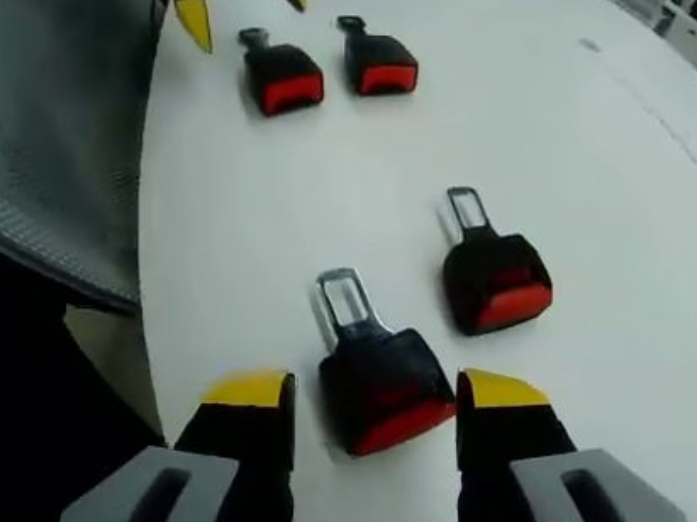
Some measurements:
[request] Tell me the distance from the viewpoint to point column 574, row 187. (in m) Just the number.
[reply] 0.258
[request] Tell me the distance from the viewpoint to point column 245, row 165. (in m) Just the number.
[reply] 0.233
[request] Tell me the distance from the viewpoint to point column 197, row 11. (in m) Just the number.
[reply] 0.198
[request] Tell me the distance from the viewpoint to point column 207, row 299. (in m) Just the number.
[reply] 0.186
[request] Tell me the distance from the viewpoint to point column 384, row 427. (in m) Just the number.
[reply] 0.132
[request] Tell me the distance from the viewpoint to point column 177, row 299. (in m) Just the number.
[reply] 0.184
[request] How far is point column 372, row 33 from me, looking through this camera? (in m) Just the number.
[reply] 0.327
